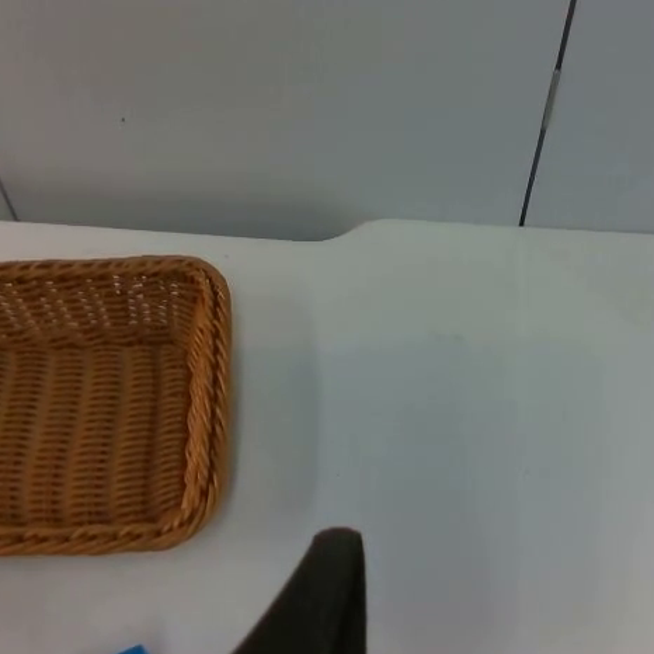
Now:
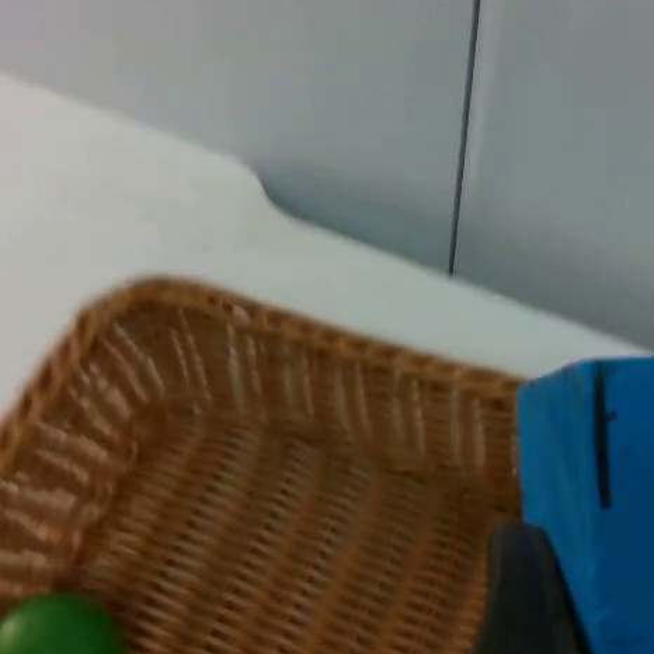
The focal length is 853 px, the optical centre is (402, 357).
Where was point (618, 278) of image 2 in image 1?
[120, 188]
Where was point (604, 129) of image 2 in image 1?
[49, 96]
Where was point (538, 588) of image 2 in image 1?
on the gripper
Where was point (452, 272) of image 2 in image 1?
[17, 219]
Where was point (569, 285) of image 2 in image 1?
[95, 203]
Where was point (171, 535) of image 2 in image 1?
out of view
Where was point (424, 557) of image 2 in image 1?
[13, 387]
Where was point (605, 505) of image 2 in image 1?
moved
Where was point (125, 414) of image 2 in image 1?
out of view
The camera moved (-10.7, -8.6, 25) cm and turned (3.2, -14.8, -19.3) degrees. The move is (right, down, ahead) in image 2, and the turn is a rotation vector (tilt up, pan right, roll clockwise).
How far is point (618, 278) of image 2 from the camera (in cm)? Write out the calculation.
In image 1: (120, 188)
Lens distortion: small
Corrected for the turn = (120, 188) rotated by (-3.2, 14.8, 19.3) degrees = (407, 199)
Disparity in x = 407 - 618 = -211 px
Pixels from centre = 407 - 402 = 5 px
Depth = (focal length * move right - pixels from centre * move ahead) / disparity = (853 * (-10.7) - 5 * 25) / (-211) = (-9127.1 - 125) / (-211) = -9252.1 / (-211) = 43.8 cm
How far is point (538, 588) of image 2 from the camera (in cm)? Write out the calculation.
In image 1: it moves with the camera, so can't triangulate
Depth ≈ 9.5 cm
